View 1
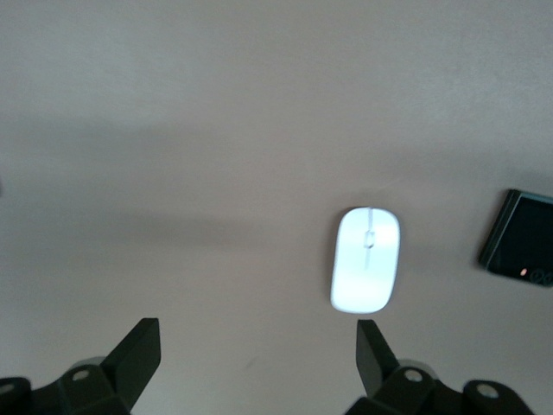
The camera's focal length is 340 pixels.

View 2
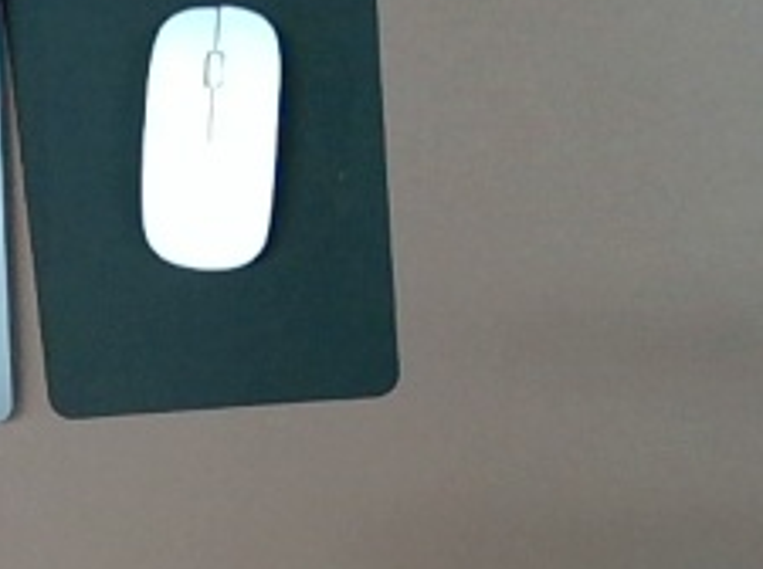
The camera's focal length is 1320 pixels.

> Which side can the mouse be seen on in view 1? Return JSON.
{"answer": "right"}
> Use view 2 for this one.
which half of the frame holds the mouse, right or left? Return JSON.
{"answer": "left"}
